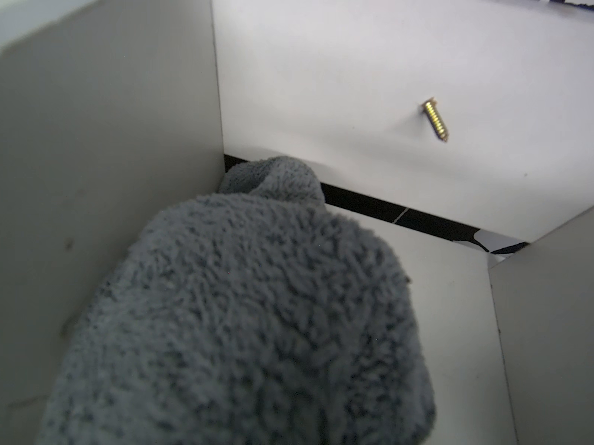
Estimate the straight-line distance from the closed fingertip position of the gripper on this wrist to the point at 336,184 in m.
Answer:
0.085

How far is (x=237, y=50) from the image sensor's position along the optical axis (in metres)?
0.089

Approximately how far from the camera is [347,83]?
0.093 m

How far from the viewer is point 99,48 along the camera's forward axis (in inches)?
1.96

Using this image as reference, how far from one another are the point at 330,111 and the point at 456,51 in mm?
41

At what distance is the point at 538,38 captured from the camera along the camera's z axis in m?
0.077

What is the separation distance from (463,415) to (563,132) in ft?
0.368

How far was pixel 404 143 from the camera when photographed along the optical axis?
107 mm

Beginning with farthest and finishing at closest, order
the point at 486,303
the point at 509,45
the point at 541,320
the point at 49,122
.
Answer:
the point at 486,303, the point at 541,320, the point at 509,45, the point at 49,122

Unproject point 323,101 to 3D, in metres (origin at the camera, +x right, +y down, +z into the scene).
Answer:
(0.010, -0.044, 0.099)

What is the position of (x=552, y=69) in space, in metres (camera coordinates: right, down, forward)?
(0.073, -0.041, 0.081)

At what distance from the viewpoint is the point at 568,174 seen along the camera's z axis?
0.105m

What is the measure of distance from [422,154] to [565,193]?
58 mm

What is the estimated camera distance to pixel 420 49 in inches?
3.25

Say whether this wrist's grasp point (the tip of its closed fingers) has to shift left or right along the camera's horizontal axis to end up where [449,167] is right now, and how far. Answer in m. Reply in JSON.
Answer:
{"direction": "right", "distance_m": 0.072}

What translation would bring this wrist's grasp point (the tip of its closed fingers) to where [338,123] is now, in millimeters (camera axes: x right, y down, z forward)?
(25, -91, 12)

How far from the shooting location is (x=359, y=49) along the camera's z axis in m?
0.085

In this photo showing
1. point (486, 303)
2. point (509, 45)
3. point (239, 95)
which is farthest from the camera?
point (486, 303)

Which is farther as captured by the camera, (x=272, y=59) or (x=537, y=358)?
(x=537, y=358)

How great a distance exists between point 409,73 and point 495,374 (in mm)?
135

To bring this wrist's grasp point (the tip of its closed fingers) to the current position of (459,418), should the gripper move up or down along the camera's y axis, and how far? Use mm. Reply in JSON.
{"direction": "down", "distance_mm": 28}

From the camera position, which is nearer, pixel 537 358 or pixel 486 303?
pixel 537 358

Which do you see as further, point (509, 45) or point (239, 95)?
point (239, 95)

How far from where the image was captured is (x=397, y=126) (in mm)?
102

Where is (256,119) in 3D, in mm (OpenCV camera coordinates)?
(-18, -42, 109)

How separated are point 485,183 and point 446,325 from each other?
0.219 feet

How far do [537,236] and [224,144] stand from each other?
6.21 inches
